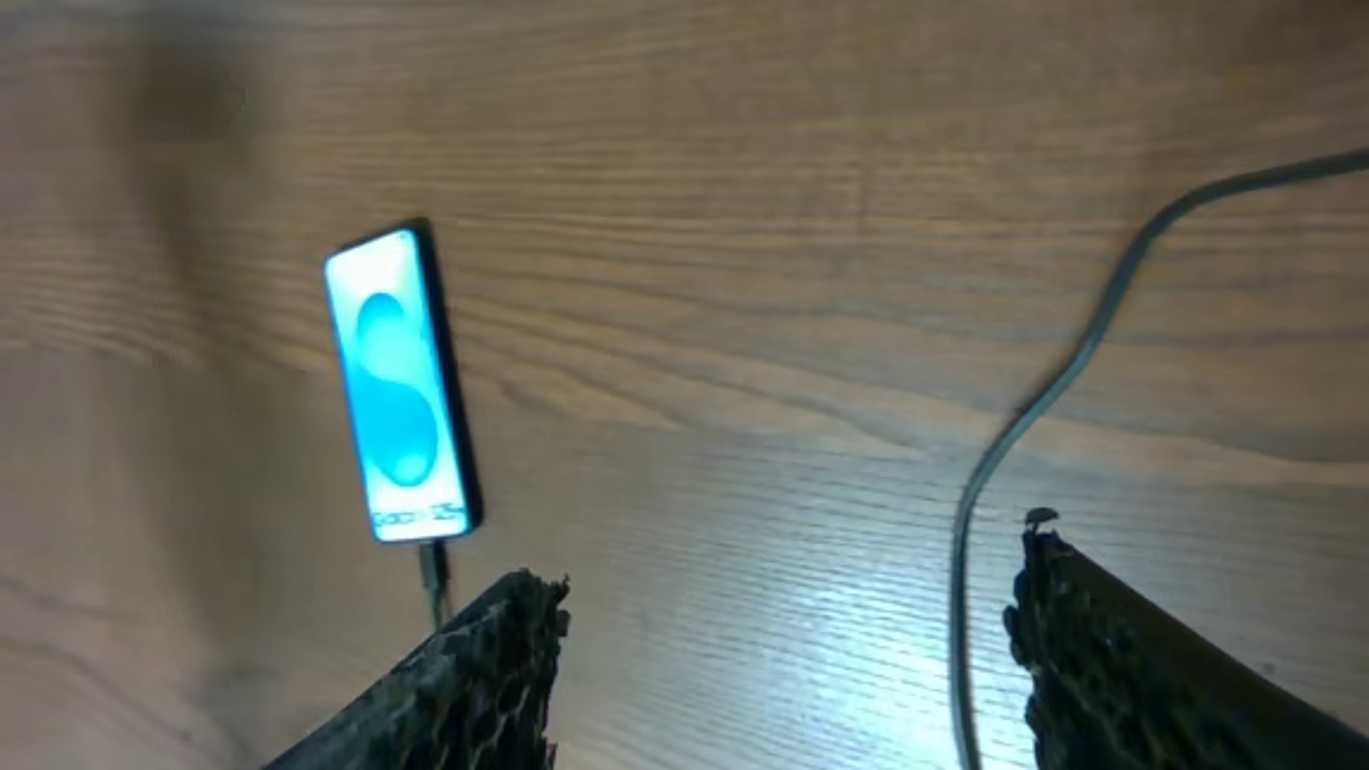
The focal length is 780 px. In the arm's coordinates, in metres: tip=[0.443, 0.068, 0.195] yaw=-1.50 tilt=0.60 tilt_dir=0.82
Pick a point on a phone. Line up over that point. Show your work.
Phone: pixel (378, 270)
Spot straight below the gripper: (996, 437)
Gap right in the image ≈ -0.306 m
Gap up in the image ≈ 0.069 m
Image right, in the arm's axes = (cos(yaw), sin(yaw)) = (cos(-1.50), sin(-1.50)) = (0.071, -0.997)
Image up, in the arm's axes = (-sin(yaw), cos(yaw)) = (0.997, 0.071)
Move = gap right × image right + gap up × image up = -0.306 × (0.071, -0.997) + 0.069 × (0.997, 0.071) = (0.047, 0.310) m
Goal = tip + move = (0.443, 0.068) + (0.047, 0.310) = (0.490, 0.378) m
Length of the move = √(0.047² + 0.310²) = 0.314 m
Lined up before moving (within 0.02 m)? 0.314 ≥ 0.02, so no
